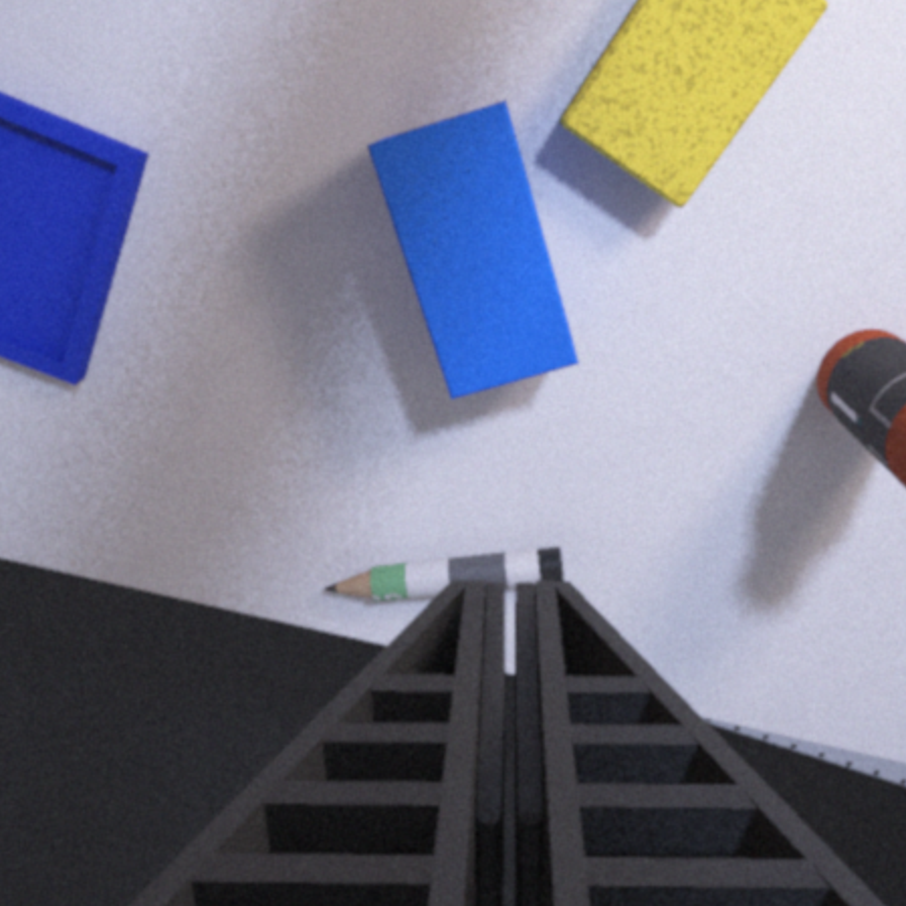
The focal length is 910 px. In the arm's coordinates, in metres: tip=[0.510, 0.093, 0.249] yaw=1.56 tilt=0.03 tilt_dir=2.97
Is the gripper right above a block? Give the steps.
Block: at (475, 249)
Going straight down, the gripper lands at: (507, 224)
Gap right in the image ≈ -0.013 m
Gap up in the image ≈ -0.009 m
Image right, in the arm's axes = (cos(yaw), sin(yaw)) = (cos(1.56), sin(1.56)) = (0.011, 1.000)
Image up, in the arm's axes = (-sin(yaw), cos(yaw)) = (-1.000, 0.011)
Move = gap right × image right + gap up × image up = -0.013 × (0.011, 1.000) + (-0.009) × (-1.000, 0.011) = (0.009, -0.013) m
New position = tip + move = (0.510, 0.093) + (0.009, -0.013) = (0.519, 0.080) m
Distance to move = √(0.009² + (-0.013)²) = 0.016 m
Lined up (within 0.02 m)? 0.016 < 0.02, so yes
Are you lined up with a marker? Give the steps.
Marker: at (453, 568)
Going straight down, the gripper lands at: (507, 224)
Gap right in the image ≈ -0.027 m
Gap up in the image ≈ -0.171 m
Image right, in the arm's axes = (cos(yaw), sin(yaw)) = (cos(1.56), sin(1.56)) = (0.011, 1.000)
Image up, in the arm's axes = (-sin(yaw), cos(yaw)) = (-1.000, 0.011)
Move = gap right × image right + gap up × image up = -0.027 × (0.011, 1.000) + (-0.171) × (-1.000, 0.011) = (0.171, -0.029) m
New position = tip + move = (0.510, 0.093) + (0.171, -0.029) = (0.681, 0.064) m
Distance to move = √(0.171² + (-0.029)²) = 0.173 m
Lined up (within 0.02 m)? 0.173 ≥ 0.02, so no
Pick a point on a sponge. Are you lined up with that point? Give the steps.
Sponge: at (693, 57)
Going straight down, the gripper lands at: (507, 224)
Gap right in the image ≈ 0.071 m
Gap up in the image ≈ 0.061 m
Image right, in the arm's axes = (cos(yaw), sin(yaw)) = (cos(1.56), sin(1.56)) = (0.011, 1.000)
Image up, in the arm's axes = (-sin(yaw), cos(yaw)) = (-1.000, 0.011)
Move = gap right × image right + gap up × image up = 0.071 × (0.011, 1.000) + 0.061 × (-1.000, 0.011) = (-0.060, 0.072) m
New position = tip + move = (0.510, 0.093) + (-0.060, 0.072) = (0.450, 0.165) m
Distance to move = √((-0.060)² + 0.072²) = 0.094 m
Lined up (within 0.02 m)? 0.094 ≥ 0.02, so no
